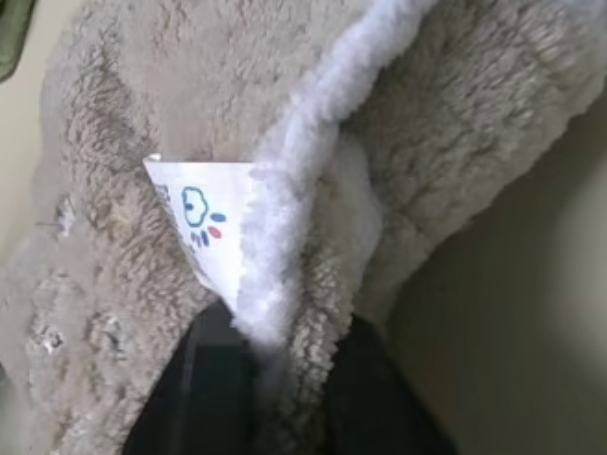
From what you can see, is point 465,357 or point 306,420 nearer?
point 306,420

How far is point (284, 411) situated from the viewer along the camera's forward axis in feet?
0.32

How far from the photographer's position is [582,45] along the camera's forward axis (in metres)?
0.11

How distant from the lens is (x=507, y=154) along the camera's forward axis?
0.12 m

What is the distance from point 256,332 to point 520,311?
0.05 meters

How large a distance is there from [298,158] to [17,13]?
346mm

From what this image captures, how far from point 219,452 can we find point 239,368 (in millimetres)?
16

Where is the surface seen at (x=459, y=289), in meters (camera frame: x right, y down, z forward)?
(0.027, 0.011, 0.132)

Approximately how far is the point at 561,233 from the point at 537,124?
0.73 inches

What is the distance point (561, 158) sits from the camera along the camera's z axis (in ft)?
0.41

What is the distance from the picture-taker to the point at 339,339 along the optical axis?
103 millimetres

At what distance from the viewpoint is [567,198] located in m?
0.12

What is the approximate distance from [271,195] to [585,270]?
0.05 meters

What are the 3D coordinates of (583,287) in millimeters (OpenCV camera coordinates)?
(41, 9, 115)

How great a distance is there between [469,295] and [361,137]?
0.03 m

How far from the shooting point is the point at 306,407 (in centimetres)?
9.6

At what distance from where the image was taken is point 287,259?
10.1cm

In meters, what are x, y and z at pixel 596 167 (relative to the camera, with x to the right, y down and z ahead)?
(0.044, -0.009, 0.120)

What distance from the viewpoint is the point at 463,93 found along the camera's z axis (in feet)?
0.38
